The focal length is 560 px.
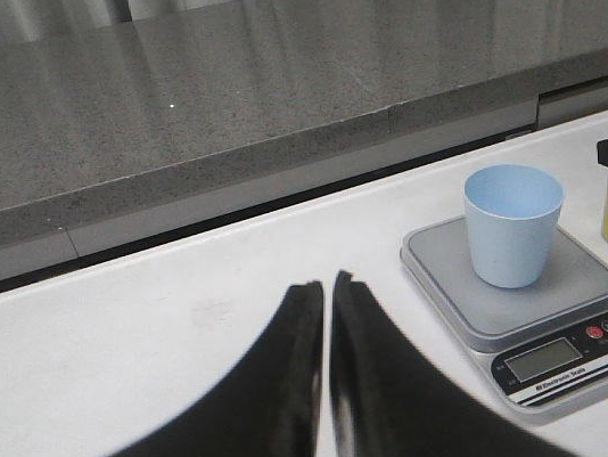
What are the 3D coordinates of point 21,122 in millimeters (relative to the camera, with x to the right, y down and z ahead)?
(-366, -138, 736)

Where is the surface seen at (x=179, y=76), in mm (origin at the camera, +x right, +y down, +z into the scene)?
(-179, -218, 800)

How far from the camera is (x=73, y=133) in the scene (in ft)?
2.25

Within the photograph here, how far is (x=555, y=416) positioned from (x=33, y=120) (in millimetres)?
684

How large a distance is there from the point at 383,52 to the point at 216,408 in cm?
75.7

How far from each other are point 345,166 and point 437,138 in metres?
0.13

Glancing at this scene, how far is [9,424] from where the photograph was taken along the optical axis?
474 millimetres

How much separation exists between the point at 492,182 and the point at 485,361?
0.14 meters

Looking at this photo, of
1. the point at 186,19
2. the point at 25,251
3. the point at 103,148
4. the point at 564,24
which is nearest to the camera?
the point at 25,251

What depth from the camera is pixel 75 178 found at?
59.5cm

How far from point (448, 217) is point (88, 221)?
1.265 feet

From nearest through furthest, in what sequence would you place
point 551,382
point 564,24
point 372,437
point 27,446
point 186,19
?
point 372,437 → point 551,382 → point 27,446 → point 564,24 → point 186,19

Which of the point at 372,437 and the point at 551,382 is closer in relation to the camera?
the point at 372,437

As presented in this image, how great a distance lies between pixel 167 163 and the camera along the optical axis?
1.945ft

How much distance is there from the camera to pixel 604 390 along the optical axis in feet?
1.36

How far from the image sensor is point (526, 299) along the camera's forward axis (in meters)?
0.45

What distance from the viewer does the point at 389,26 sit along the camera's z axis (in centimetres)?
85.5

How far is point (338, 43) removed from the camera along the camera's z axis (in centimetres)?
82.2

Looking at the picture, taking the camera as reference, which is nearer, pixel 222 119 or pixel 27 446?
pixel 27 446

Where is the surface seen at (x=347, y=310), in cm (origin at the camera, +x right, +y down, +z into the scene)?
(0.8, 1.5, 10.2)

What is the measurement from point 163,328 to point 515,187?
341 millimetres

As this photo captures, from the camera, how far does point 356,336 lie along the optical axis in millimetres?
91
